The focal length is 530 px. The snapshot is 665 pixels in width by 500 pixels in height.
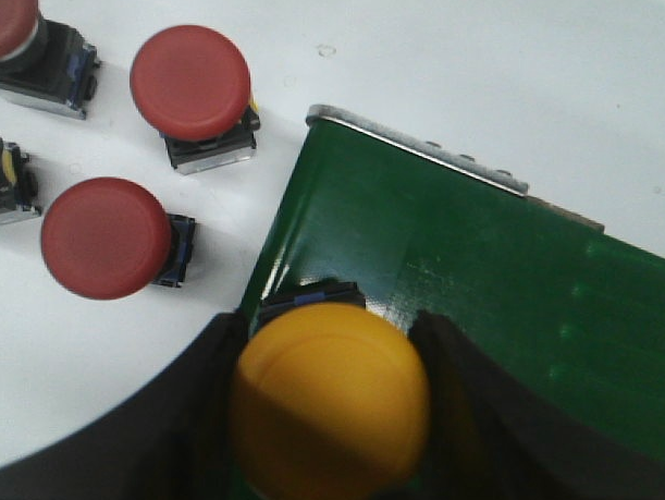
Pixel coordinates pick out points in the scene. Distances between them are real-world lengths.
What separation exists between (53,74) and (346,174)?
120 mm

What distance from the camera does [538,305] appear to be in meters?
0.188

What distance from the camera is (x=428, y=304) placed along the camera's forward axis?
0.599 ft

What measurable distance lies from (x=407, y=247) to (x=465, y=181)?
31mm

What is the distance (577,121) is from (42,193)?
10.06 inches

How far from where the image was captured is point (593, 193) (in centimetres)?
26.8

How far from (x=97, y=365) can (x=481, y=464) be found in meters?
0.194

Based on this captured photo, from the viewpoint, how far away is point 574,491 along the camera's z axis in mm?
60

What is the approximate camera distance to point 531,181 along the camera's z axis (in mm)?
264

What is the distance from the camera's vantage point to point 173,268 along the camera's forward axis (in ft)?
0.705

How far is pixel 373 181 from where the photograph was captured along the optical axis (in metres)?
0.181

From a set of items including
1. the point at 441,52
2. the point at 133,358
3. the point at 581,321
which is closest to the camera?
the point at 581,321

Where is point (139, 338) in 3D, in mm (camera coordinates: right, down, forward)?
(-84, 38, 236)

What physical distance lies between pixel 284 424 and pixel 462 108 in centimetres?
20.4

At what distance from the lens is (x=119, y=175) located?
23.8 centimetres

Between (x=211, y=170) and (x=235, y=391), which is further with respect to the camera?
(x=211, y=170)

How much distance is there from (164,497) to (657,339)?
184mm

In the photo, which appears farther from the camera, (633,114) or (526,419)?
(633,114)

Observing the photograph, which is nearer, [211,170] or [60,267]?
[60,267]

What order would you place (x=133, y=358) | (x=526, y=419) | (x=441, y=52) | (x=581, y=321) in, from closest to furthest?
(x=526, y=419)
(x=581, y=321)
(x=133, y=358)
(x=441, y=52)

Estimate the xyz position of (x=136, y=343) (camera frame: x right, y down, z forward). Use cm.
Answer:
(-8.5, 4.1, 23.5)

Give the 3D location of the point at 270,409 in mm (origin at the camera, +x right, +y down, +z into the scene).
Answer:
(-12, 29, 101)

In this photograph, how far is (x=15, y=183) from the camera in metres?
0.203
